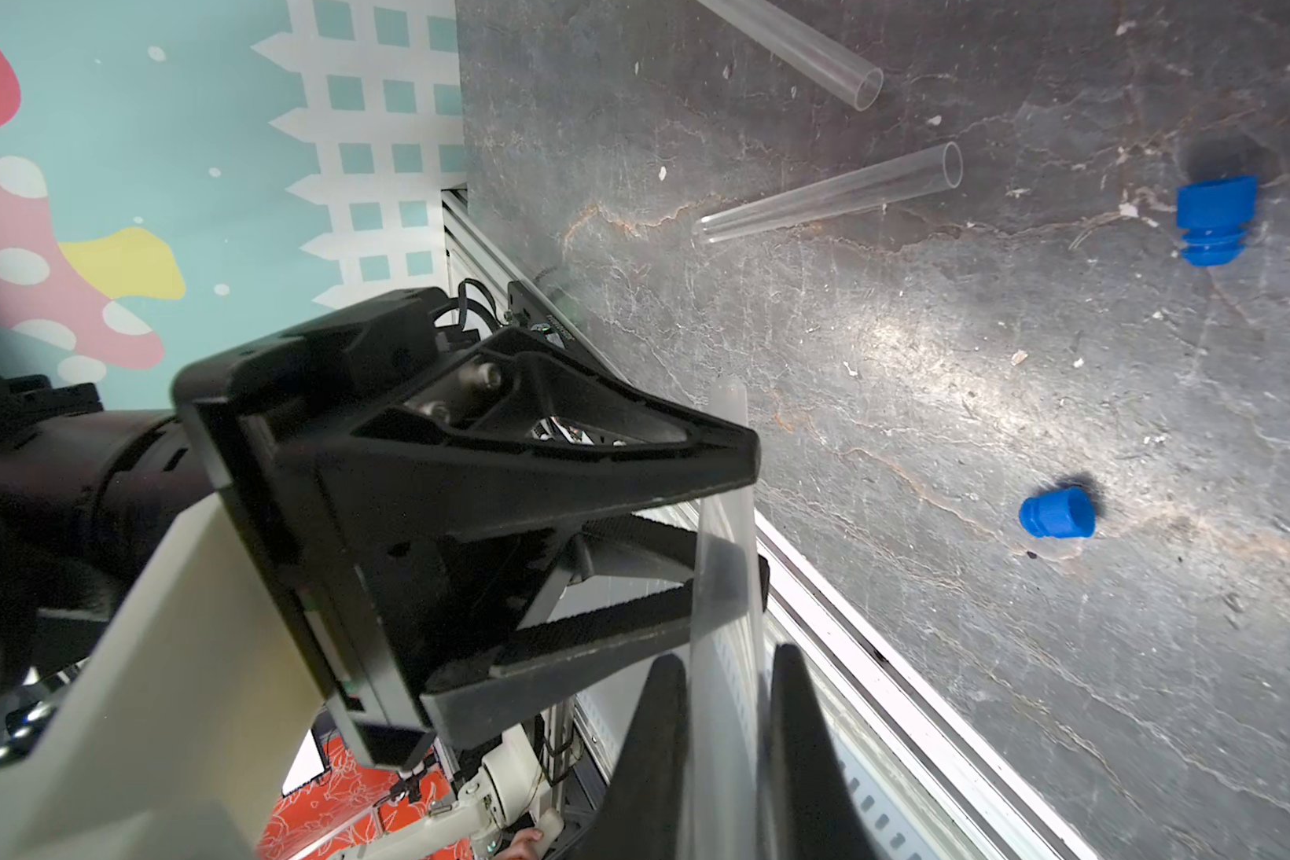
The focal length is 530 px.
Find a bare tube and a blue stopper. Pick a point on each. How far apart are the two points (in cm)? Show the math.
Bare tube: at (848, 75), depth ≈ 21.5 cm
Blue stopper: at (1215, 206), depth ≈ 13.9 cm
Offset across the image ≈ 10.8 cm
Depth offset = 21.5 - 13.9 = 7.6 cm
Distance = sqrt(offset across the image^2 + depth offset^2) = sqrt(10.8^2 + 7.6^2) = 13.2 cm
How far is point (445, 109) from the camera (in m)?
0.60
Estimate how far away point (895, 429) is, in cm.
24.3
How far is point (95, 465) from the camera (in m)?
0.13
